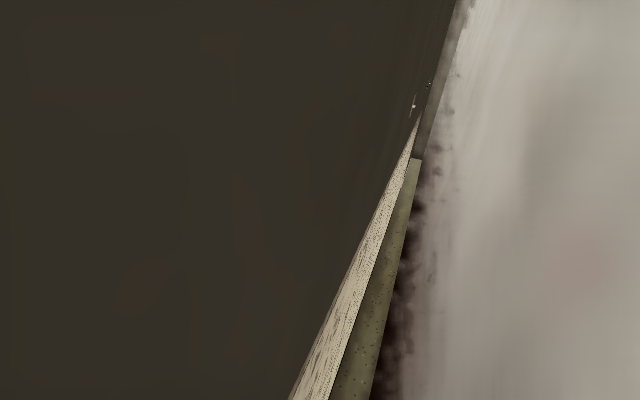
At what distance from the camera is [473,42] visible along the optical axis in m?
1.173

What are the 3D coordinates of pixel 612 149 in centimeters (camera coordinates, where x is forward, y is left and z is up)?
(14.5, -14.9, 2.6)

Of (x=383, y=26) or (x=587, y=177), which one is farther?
(x=383, y=26)

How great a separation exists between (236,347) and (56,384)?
93 millimetres

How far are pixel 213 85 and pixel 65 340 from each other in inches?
2.76

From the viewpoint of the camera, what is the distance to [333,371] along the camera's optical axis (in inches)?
36.59

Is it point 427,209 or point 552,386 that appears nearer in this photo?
point 552,386

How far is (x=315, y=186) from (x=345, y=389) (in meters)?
1.284

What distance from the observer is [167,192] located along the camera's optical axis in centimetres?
7.6

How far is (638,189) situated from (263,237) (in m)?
0.166

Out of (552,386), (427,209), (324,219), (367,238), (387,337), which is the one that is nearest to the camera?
(552,386)

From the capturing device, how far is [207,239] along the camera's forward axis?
0.322ft

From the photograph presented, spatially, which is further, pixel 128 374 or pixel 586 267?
pixel 586 267

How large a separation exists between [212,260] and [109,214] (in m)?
0.047

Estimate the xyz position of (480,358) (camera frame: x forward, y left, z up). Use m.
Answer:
(0.227, -0.128, -0.127)

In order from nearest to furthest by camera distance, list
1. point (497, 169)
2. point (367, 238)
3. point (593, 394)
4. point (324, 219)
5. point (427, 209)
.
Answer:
point (593, 394), point (324, 219), point (497, 169), point (367, 238), point (427, 209)

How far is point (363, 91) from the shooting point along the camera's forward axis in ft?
0.829

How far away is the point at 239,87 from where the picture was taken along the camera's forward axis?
9.2cm

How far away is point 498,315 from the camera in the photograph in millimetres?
218

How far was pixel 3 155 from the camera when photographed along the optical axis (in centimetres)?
4.4

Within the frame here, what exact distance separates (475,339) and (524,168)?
6.15 inches

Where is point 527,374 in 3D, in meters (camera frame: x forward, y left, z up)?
(0.160, -0.117, -0.098)

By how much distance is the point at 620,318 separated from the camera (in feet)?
0.366
